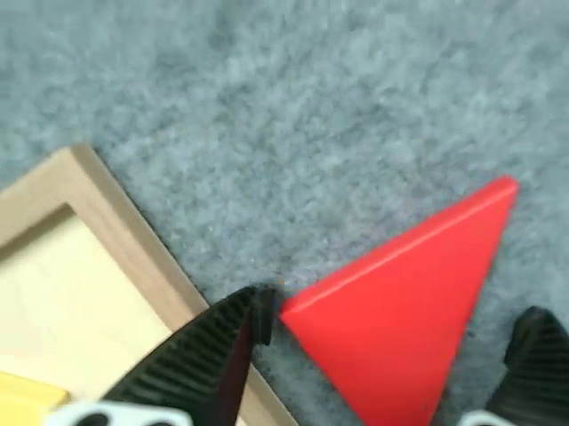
The red triangle near (404, 306) appears at a camera distance of 104 mm.
From where the picture was taken, the surface at (437, 182) is about 99 mm away.
In this image, the depth of the surface at (385, 391) is roughly 116 mm.
